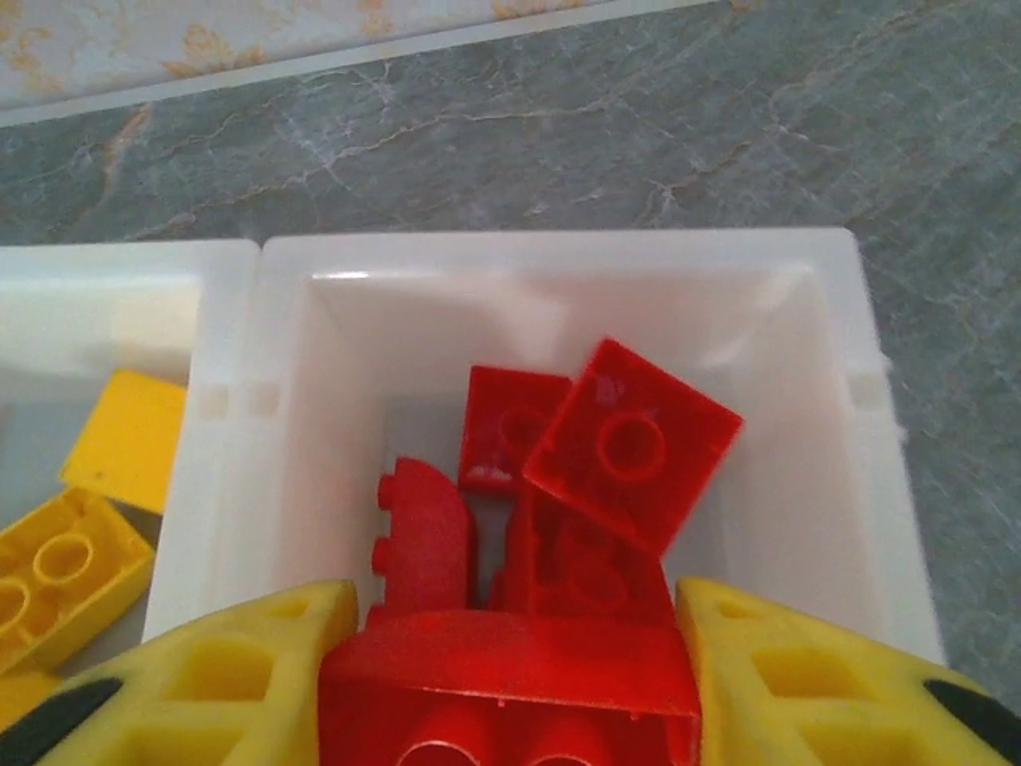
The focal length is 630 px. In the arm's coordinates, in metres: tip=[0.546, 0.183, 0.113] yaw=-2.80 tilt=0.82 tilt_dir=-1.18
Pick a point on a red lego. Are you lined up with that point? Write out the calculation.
Red lego: at (512, 402)
Spot straight below the gripper: (519, 612)
Error right in the picture ≈ -0.005 m
Error up in the picture ≈ 0.049 m
Picture right, in the arm's axes = (cos(yaw), sin(yaw)) = (cos(-2.80), sin(-2.80)) = (-0.942, -0.335)
Picture up, in the arm's axes = (-sin(yaw), cos(yaw)) = (0.335, -0.942)
Move = error right × picture right + error up × picture up = -0.005 × (-0.942, -0.335) + 0.049 × (0.335, -0.942) = (0.021, -0.044) m
New position = tip + move = (0.546, 0.183) + (0.021, -0.044) = (0.567, 0.139) m
Distance to move = √(0.021² + (-0.044)²) = 0.049 m
Lined up (within 0.02 m)? 0.049 ≥ 0.02, so no
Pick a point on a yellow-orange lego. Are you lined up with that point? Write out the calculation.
Yellow-orange lego: at (122, 455)
Spot straight below the gripper: (519, 612)
Error right in the picture ≈ -0.103 m
Error up in the picture ≈ 0.038 m
Picture right, in the arm's axes = (cos(yaw), sin(yaw)) = (cos(-2.80), sin(-2.80)) = (-0.942, -0.335)
Picture up, in the arm's axes = (-sin(yaw), cos(yaw)) = (0.335, -0.942)
Move = error right × picture right + error up × picture up = -0.103 × (-0.942, -0.335) + 0.038 × (0.335, -0.942) = (0.110, -0.001) m
New position = tip + move = (0.546, 0.183) + (0.110, -0.001) = (0.656, 0.182) m
Distance to move = √(0.110² + (-0.001)²) = 0.110 m
Lined up (within 0.02 m)? 0.110 ≥ 0.02, so no
